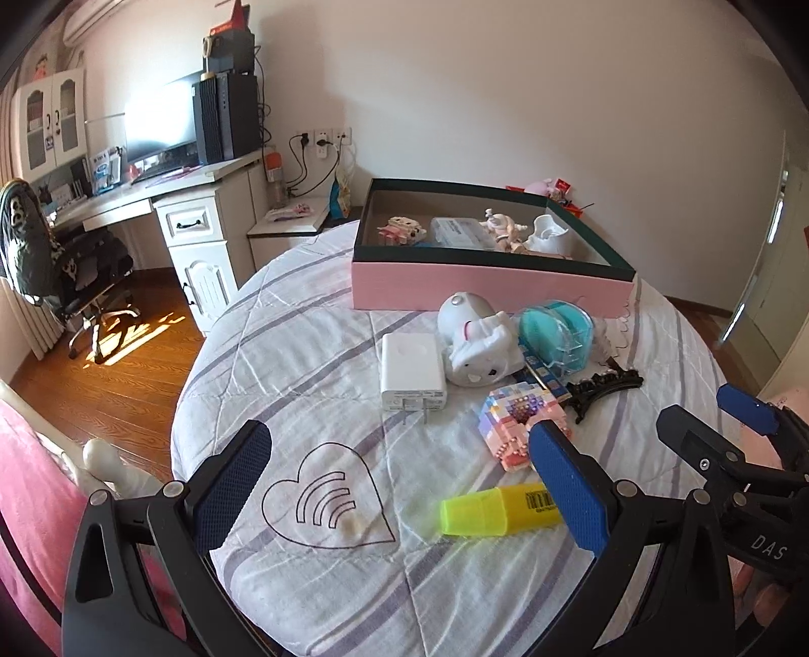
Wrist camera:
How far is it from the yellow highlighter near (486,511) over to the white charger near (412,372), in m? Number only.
0.091

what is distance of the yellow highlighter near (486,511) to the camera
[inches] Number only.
4.9

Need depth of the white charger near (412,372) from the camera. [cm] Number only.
18.5

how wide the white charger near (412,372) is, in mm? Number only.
38

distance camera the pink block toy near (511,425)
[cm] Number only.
15.6

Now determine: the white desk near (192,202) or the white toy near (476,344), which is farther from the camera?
white desk

